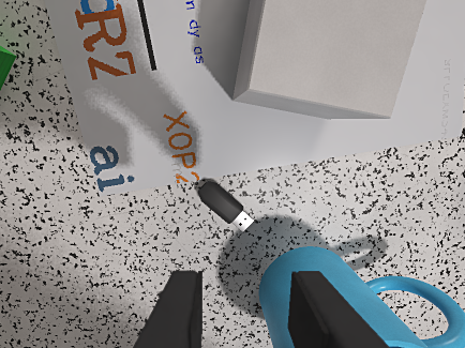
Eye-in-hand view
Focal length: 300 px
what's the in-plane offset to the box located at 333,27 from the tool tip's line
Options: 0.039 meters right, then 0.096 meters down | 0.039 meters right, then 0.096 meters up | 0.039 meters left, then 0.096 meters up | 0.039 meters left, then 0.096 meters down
0.039 meters right, then 0.096 meters up
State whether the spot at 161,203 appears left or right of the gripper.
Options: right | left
left
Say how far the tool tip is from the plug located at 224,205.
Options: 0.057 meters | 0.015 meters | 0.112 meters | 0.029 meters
0.112 meters
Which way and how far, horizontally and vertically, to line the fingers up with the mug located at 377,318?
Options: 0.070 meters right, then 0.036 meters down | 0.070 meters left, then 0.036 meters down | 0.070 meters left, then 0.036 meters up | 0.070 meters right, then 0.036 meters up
0.070 meters right, then 0.036 meters down
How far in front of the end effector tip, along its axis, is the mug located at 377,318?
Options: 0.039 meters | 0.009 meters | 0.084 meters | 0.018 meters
0.039 meters
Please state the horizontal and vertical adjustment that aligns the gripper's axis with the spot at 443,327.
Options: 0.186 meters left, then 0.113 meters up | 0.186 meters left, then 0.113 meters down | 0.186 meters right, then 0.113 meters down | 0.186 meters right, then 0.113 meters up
0.186 meters right, then 0.113 meters down
